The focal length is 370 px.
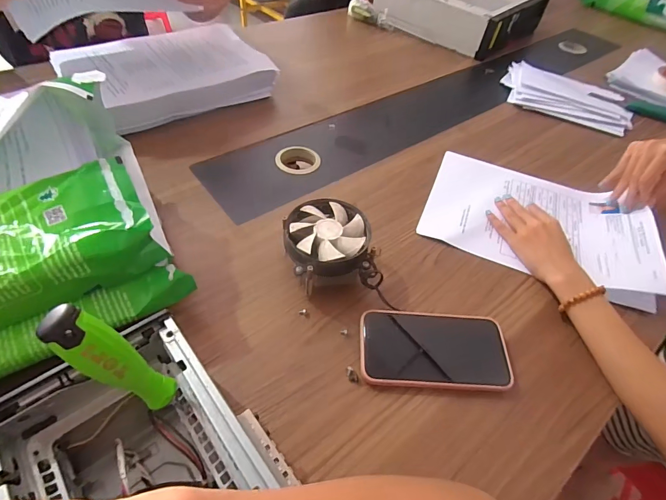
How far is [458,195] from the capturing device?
564 mm

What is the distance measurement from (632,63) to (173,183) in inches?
45.13

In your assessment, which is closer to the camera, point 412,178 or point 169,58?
point 412,178

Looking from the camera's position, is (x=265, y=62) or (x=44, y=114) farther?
(x=265, y=62)

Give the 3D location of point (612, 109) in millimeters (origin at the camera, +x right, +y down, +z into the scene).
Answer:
(606, -304, 802)

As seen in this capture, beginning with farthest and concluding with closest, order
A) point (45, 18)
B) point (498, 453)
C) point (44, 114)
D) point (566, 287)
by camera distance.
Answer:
point (45, 18)
point (566, 287)
point (44, 114)
point (498, 453)

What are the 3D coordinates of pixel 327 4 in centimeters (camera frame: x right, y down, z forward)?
(-2.1, -93.7, 141.4)

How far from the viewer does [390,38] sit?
101.6 centimetres

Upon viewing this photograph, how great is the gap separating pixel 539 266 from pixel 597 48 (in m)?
1.000

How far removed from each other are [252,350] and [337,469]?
5.42 inches

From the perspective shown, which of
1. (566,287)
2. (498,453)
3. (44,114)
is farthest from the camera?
(566,287)

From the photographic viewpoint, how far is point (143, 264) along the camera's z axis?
1.141 ft

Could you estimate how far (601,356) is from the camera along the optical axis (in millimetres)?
392

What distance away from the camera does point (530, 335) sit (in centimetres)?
41.7

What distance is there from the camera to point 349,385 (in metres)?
0.365

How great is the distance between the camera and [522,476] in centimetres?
32.8

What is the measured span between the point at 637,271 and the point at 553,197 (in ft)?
0.572

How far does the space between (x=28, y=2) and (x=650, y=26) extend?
181.0 cm

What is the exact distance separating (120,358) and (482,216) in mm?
477

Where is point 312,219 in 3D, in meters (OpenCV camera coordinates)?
(-0.024, -0.035, 0.423)

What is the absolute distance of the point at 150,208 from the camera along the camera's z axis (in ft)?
1.343

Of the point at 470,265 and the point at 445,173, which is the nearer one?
the point at 470,265

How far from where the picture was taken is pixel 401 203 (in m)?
0.551
